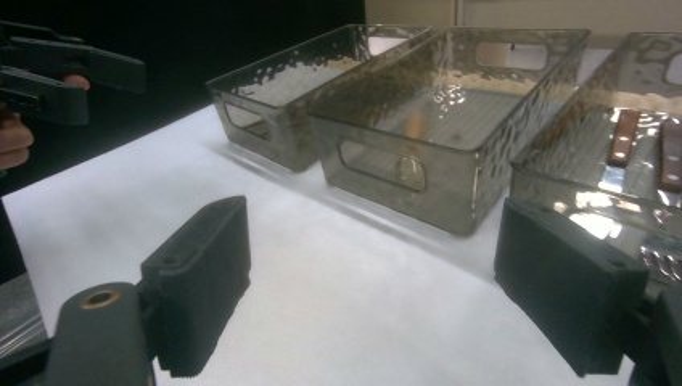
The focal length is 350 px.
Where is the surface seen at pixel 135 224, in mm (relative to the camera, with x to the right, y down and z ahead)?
(-203, 31, 346)

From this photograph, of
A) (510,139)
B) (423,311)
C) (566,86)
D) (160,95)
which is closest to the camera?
(423,311)

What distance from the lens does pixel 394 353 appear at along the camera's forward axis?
7.88 inches

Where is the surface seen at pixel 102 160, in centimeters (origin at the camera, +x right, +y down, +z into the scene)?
(-32.7, -4.5, 47.7)

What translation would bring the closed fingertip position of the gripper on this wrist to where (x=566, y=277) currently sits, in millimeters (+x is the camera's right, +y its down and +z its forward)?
(37, 11, -42)

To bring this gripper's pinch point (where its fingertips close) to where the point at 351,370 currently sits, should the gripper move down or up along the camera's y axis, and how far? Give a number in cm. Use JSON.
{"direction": "down", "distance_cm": 9.4}

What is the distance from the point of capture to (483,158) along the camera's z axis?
0.22 meters

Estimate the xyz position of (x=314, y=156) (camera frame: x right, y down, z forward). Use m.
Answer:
(-0.028, -0.039, 0.374)

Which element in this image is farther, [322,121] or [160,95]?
[160,95]

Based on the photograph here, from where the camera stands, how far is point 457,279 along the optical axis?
0.763ft

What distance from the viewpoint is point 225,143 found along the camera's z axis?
1.488 ft

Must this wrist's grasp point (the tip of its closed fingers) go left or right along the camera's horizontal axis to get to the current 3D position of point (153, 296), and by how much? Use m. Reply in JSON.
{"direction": "left", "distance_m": 0.043}

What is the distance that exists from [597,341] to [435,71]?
43.1 centimetres

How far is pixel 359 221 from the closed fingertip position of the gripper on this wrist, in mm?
184

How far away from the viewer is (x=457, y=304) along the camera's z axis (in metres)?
0.22

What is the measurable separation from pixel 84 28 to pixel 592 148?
0.62 m

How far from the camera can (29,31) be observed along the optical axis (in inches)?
10.33

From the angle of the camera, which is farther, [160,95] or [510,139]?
[160,95]

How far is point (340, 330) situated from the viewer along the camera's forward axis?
0.22 metres

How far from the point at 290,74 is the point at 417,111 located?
19.2 cm

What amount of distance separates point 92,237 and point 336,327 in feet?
0.89

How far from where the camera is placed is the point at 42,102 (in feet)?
0.66

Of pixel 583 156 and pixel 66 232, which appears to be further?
pixel 66 232

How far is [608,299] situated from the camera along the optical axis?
6.2cm

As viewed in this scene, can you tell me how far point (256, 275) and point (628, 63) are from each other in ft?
1.31

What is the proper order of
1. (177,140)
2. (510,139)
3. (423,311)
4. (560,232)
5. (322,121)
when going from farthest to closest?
(177,140) > (322,121) > (510,139) > (423,311) > (560,232)

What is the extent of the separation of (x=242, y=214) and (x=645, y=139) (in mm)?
385
